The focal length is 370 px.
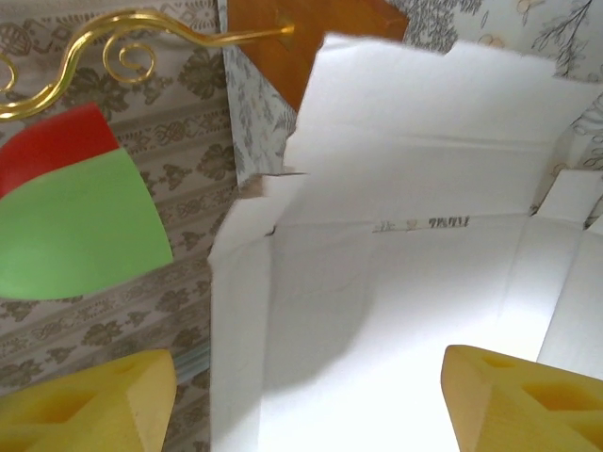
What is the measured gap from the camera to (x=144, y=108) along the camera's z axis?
47.0 centimetres

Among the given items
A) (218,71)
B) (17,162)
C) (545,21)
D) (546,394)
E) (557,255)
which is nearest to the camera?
(546,394)

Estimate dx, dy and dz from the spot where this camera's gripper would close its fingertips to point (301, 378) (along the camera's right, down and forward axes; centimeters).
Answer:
(-0.2, 2.7, 5.7)

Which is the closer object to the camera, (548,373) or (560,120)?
(548,373)

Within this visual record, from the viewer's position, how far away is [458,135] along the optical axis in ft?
0.46

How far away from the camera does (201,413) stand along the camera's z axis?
800 millimetres

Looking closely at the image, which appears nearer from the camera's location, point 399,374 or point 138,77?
point 399,374

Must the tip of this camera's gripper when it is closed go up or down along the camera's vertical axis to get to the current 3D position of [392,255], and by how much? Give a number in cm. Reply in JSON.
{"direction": "up", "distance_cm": 2.3}

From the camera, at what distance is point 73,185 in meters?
0.21

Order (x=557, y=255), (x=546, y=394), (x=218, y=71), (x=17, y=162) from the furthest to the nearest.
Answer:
(x=218, y=71) > (x=17, y=162) > (x=557, y=255) > (x=546, y=394)

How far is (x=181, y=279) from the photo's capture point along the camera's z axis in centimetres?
70.3

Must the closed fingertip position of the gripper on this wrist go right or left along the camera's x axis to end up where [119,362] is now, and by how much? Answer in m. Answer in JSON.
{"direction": "left", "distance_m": 0.043}

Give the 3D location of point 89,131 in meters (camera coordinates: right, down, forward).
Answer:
(-0.174, -0.077, 0.297)

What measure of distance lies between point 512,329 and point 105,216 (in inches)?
9.13

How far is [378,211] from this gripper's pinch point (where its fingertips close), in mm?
72

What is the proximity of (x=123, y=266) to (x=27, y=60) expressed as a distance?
1.000ft

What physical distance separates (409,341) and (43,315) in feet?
2.04

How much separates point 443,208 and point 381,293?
4.5 centimetres

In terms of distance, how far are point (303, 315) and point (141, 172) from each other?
0.46 metres

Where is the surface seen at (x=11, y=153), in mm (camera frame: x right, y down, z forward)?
(-228, -57, 284)

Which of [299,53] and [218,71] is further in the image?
[218,71]

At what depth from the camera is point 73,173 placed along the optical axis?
8.29 inches

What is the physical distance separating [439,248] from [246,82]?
358 millimetres

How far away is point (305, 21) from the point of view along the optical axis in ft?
0.91

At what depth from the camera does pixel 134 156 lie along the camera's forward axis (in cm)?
50.2

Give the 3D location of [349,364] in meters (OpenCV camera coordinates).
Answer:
(0.019, 0.060, 0.159)

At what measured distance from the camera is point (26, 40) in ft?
1.20
